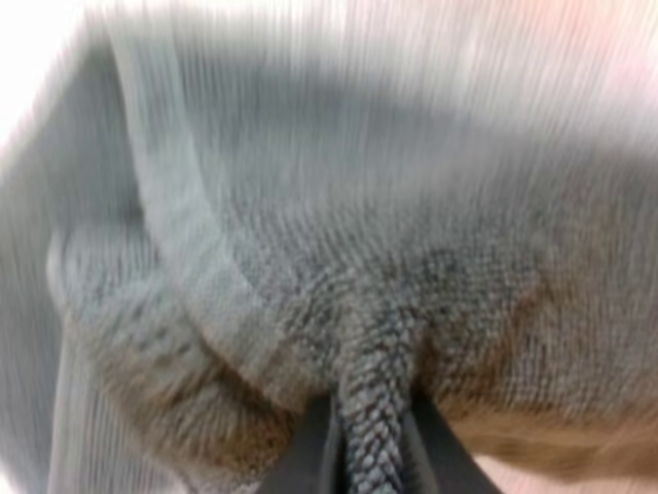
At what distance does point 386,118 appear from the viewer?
6.75 inches

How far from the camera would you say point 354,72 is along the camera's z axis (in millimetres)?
171

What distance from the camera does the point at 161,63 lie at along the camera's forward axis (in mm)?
169

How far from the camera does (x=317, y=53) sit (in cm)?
17.0

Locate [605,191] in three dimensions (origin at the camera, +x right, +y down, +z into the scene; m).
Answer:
(0.073, -0.017, 0.170)

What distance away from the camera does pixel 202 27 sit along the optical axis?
17.1 cm

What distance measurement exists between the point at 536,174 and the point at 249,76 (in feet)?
0.266

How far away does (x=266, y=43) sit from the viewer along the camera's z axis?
0.170 m

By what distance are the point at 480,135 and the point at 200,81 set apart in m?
0.077

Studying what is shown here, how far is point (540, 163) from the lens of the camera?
16.8cm

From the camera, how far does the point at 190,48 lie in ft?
0.559

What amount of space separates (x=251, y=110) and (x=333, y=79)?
0.078 ft

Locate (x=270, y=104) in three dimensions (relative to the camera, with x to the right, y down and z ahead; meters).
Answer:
(-0.018, -0.041, 0.170)

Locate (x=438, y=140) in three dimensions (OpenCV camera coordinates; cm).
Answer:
(2.8, -3.1, 17.0)

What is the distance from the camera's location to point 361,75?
17.1cm

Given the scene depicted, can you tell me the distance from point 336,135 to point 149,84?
5.2 centimetres
